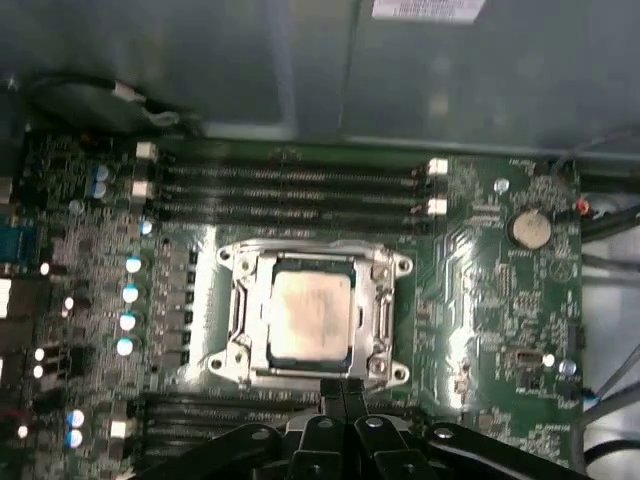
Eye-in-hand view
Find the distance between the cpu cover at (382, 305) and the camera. 20.1 centimetres.
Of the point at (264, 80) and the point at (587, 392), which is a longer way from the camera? The point at (587, 392).
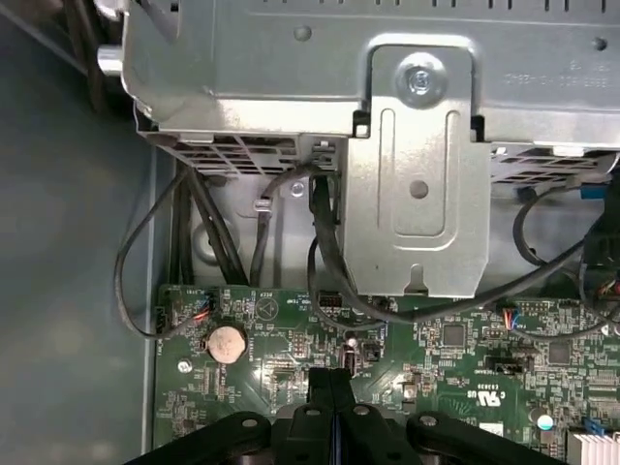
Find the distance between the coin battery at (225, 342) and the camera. 20.3 centimetres.
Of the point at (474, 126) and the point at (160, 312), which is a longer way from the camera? The point at (160, 312).
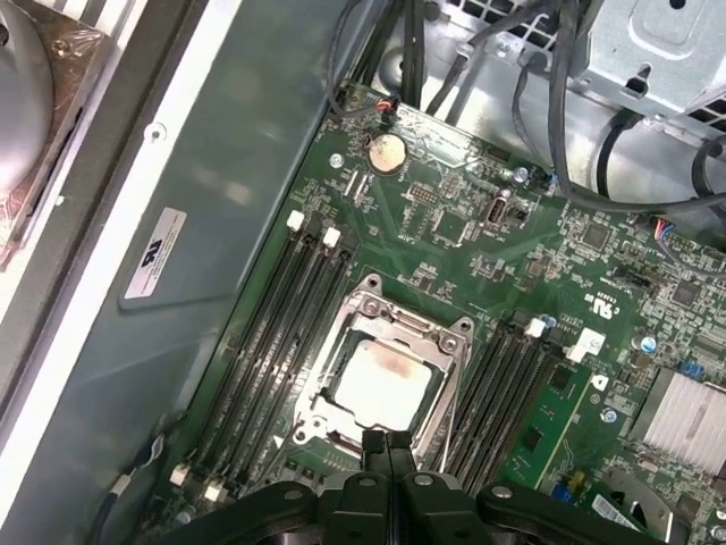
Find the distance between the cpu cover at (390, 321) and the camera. 24.2 centimetres.
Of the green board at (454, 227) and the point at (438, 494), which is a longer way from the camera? The green board at (454, 227).
